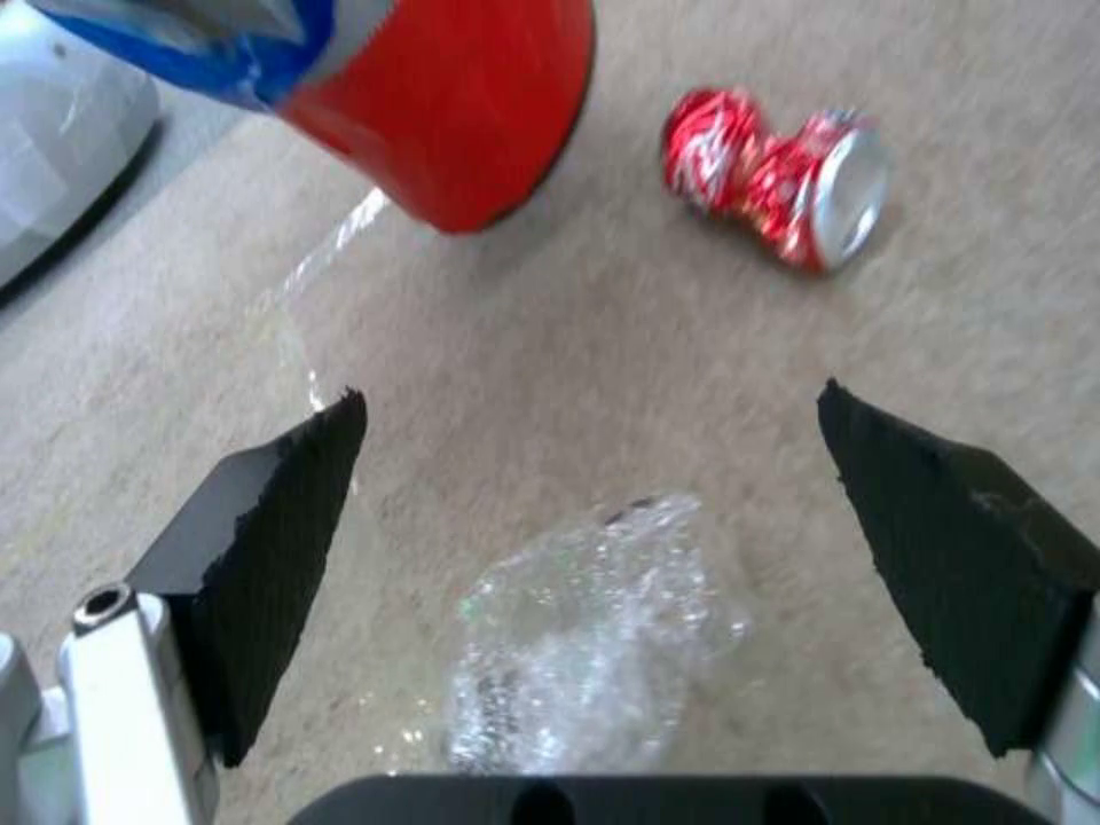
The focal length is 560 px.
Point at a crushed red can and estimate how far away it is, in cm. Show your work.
Pixel: (811, 187)
Edge pixels: (663, 159), (883, 200)
Size in the image = sqrt((883 - 663)^2 + (200 - 159)^2) = 224 px
Physical size: about 13.2 cm
Depth = focal length * physical size / size in the image = 560 * 13.2 / 224 = 33.0 cm
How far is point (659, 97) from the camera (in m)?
0.456
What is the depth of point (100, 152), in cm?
102.0
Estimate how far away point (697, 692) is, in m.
0.240
